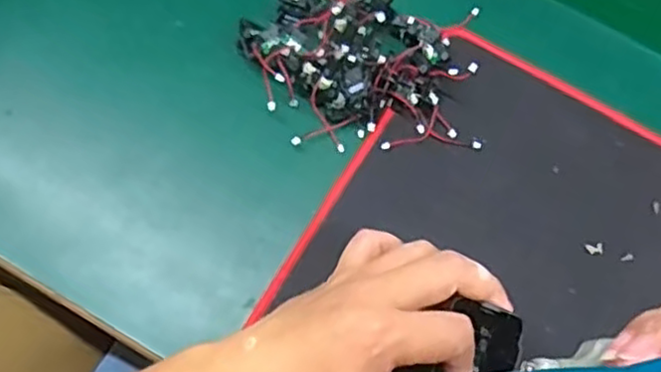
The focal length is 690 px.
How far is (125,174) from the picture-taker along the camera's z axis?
1.459 ft

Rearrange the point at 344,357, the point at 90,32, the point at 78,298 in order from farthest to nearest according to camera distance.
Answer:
the point at 90,32
the point at 78,298
the point at 344,357

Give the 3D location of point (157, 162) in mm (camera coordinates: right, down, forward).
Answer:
(-111, -15, 448)

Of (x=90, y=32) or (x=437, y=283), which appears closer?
(x=437, y=283)

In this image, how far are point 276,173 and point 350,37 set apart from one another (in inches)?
4.01

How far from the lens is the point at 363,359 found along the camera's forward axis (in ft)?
1.113

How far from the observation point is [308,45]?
0.453 m

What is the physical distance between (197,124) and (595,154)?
259 mm

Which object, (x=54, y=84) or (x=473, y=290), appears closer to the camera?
(x=473, y=290)

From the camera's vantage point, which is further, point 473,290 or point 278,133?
point 278,133

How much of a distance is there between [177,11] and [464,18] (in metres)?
0.196

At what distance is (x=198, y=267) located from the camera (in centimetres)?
42.7

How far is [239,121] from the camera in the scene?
17.70 inches

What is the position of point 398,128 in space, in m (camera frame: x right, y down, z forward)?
(0.044, -0.037, 0.451)

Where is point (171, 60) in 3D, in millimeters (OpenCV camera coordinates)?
(-105, -83, 464)

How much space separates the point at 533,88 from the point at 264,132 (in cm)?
18.3

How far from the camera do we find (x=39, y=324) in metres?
0.582

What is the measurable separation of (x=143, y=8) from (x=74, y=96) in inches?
3.01

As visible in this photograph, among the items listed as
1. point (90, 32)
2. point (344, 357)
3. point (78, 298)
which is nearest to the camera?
point (344, 357)

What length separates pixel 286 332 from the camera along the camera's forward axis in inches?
14.35

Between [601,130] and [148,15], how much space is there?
311 mm

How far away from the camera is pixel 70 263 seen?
426 mm

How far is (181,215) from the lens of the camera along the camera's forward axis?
1.438 ft
